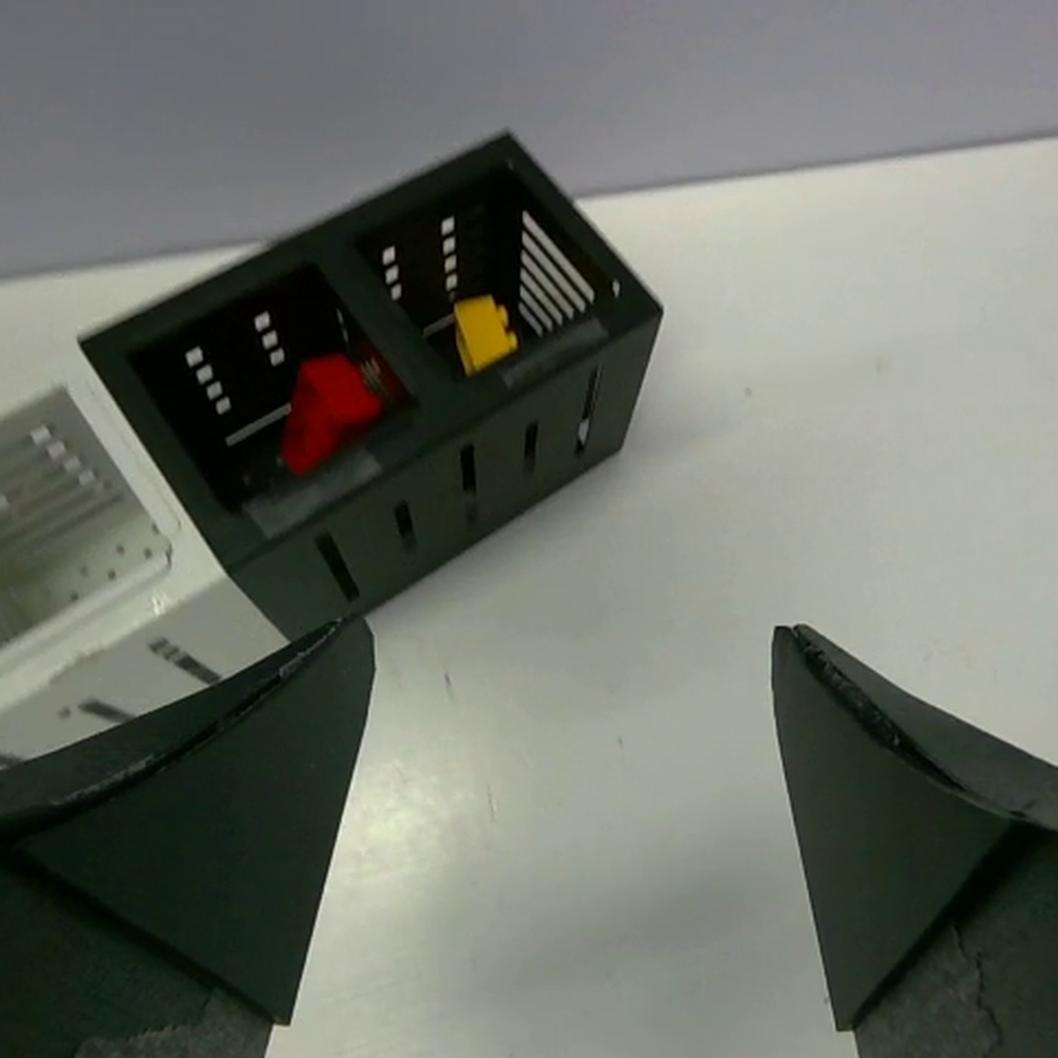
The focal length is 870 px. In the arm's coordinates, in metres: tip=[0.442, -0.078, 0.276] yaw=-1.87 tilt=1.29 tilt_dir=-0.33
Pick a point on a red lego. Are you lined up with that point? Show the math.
Red lego: at (331, 408)
Going straight down, the gripper lands at: (530, 801)
Offset right in the picture ~ -0.090 m
Offset up in the picture ~ 0.142 m
Picture right, in the arm's axes = (cos(yaw), sin(yaw)) = (cos(-1.87), sin(-1.87)) = (-0.295, -0.956)
Picture up, in the arm's axes = (-sin(yaw), cos(yaw)) = (0.956, -0.295)
Move = offset right * picture right + offset up * picture up = -0.090 * (-0.295, -0.956) + 0.142 * (0.956, -0.295) = (0.162, 0.044) m
New position = tip + move = (0.442, -0.078) + (0.162, 0.044) = (0.604, -0.034) m
Length of the move = sqrt(0.162**2 + 0.044**2) = 0.168 m
Lined up (within 0.02 m)? 0.168 >= 0.02, so no
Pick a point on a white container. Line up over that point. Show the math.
White container: at (23, 516)
Going straight down, the gripper lands at: (530, 801)
Offset right in the picture ~ -0.207 m
Offset up in the picture ~ 0.094 m
Picture right, in the arm's axes = (cos(yaw), sin(yaw)) = (cos(-1.87), sin(-1.87)) = (-0.295, -0.956)
Picture up, in the arm's axes = (-sin(yaw), cos(yaw)) = (0.956, -0.295)
Move = offset right * picture right + offset up * picture up = -0.207 * (-0.295, -0.956) + 0.094 * (0.956, -0.295) = (0.151, 0.170) m
New position = tip + move = (0.442, -0.078) + (0.151, 0.170) = (0.593, 0.092) m
Length of the move = sqrt(0.151**2 + 0.170**2) = 0.227 m
Lined up before the move (within 0.02 m)? 0.227 >= 0.02, so no
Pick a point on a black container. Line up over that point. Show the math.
Black container: at (375, 430)
Going straight down, the gripper lands at: (530, 801)
Offset right in the picture ~ -0.063 m
Offset up in the picture ~ 0.110 m
Picture right, in the arm's axes = (cos(yaw), sin(yaw)) = (cos(-1.87), sin(-1.87)) = (-0.295, -0.956)
Picture up, in the arm's axes = (-sin(yaw), cos(yaw)) = (0.956, -0.295)
Move = offset right * picture right + offset up * picture up = -0.063 * (-0.295, -0.956) + 0.110 * (0.956, -0.295) = (0.124, 0.028) m
New position = tip + move = (0.442, -0.078) + (0.124, 0.028) = (0.566, -0.050) m
Length of the move = sqrt(0.124**2 + 0.028**2) = 0.127 m
Lined up before the move (within 0.02 m)? 0.127 >= 0.02, so no
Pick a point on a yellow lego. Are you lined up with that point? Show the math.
Yellow lego: at (486, 333)
Going straight down, the gripper lands at: (530, 801)
Offset right in the picture ~ -0.032 m
Offset up in the picture ~ 0.205 m
Picture right, in the arm's axes = (cos(yaw), sin(yaw)) = (cos(-1.87), sin(-1.87)) = (-0.295, -0.956)
Picture up, in the arm's axes = (-sin(yaw), cos(yaw)) = (0.956, -0.295)
Move = offset right * picture right + offset up * picture up = -0.032 * (-0.295, -0.956) + 0.205 * (0.956, -0.295) = (0.205, -0.030) m
New position = tip + move = (0.442, -0.078) + (0.205, -0.030) = (0.647, -0.108) m
Length of the move = sqrt(0.205**2 + (-0.030)**2) = 0.207 m
Lined up (within 0.02 m)? 0.207 >= 0.02, so no
